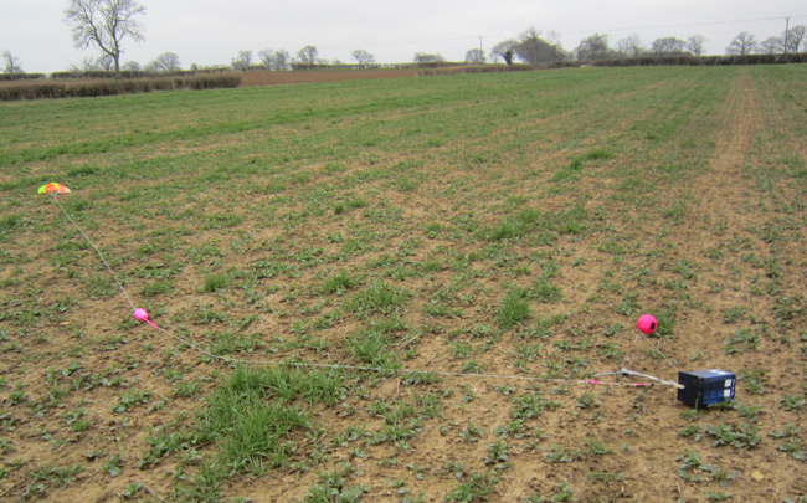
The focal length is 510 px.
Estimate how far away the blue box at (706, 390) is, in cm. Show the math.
Endpoints: (677, 390), (735, 390)
Physical size ≈ 31.4 cm
Size in the image = 735 - 677 = 58 px
Distance from the camera = focal length * physical size / size in the image = 510 * 31.4 / 58 = 276.1 cm
